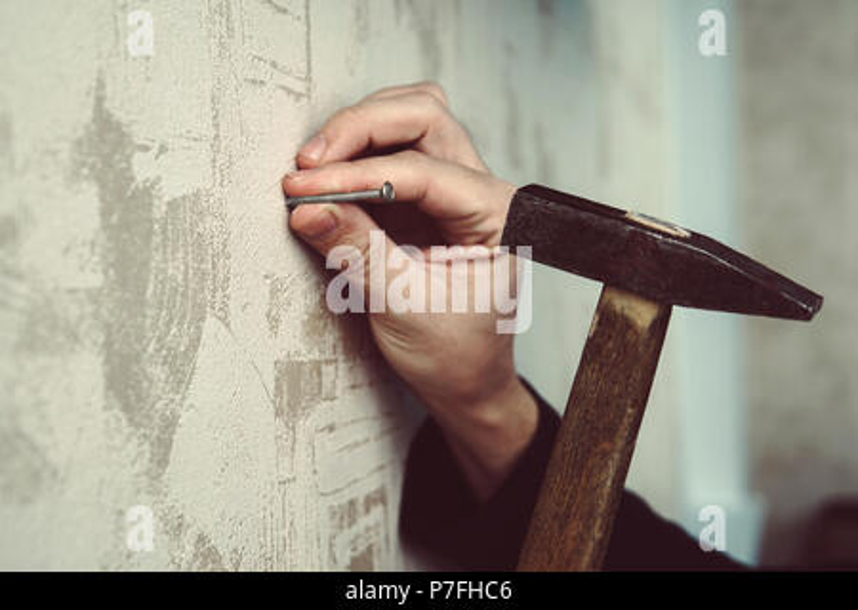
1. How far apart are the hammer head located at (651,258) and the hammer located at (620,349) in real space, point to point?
3.5cm
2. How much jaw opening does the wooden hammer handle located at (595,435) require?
2.7cm
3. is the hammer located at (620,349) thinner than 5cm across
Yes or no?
no
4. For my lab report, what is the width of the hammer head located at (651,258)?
2.5cm
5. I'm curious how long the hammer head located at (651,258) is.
11.4cm
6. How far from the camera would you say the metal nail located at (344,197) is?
42.9cm
